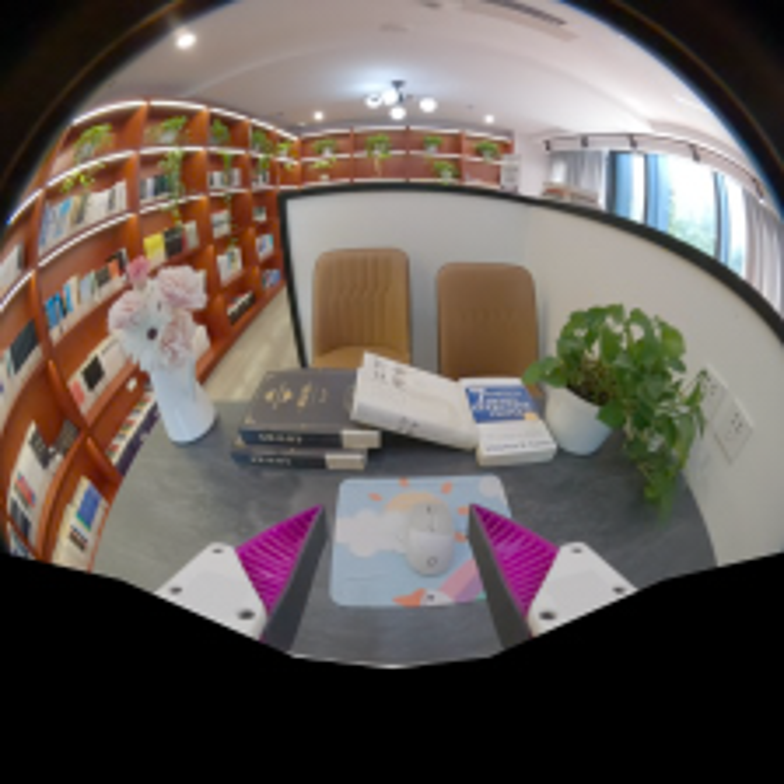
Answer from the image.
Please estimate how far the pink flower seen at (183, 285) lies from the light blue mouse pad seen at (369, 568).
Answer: Around 18.4 inches.
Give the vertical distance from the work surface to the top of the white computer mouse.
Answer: Around 1.6 inches.
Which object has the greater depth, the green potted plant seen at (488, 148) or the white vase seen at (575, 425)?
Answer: The green potted plant.
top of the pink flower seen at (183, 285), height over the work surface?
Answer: Around 12.9 inches.
